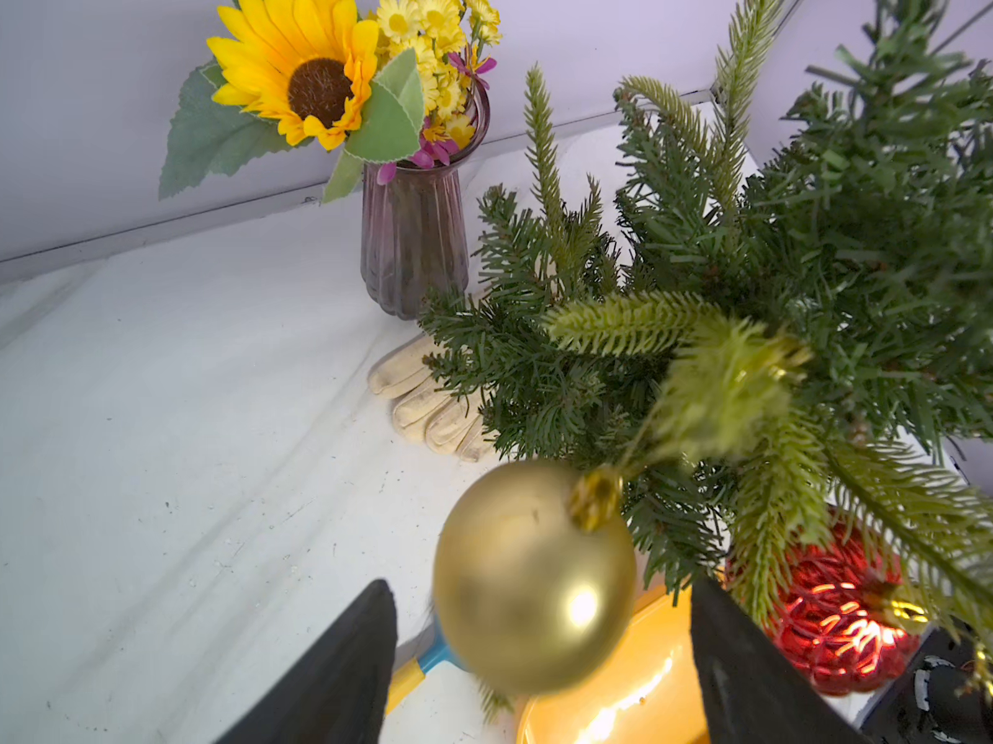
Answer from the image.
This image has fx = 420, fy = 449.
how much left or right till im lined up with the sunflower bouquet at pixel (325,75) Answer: Left: 11.3 cm
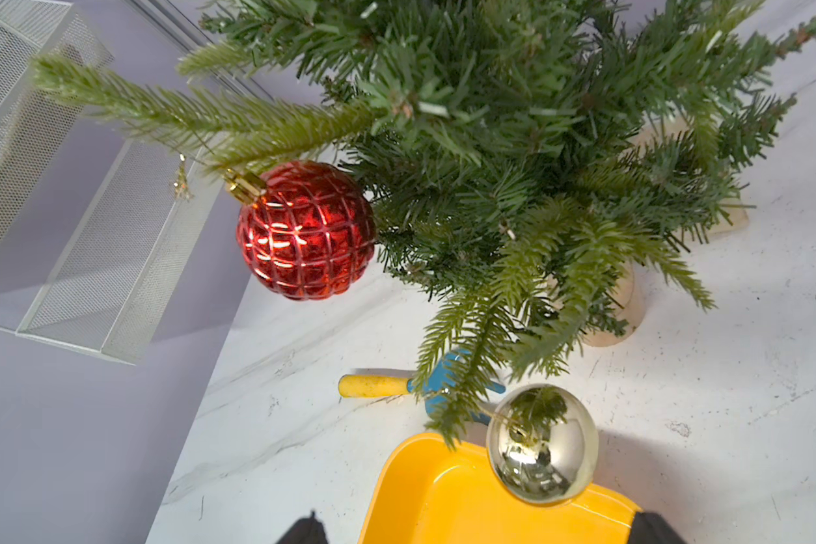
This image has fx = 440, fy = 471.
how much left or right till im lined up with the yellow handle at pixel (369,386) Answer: Left: 12.4 cm
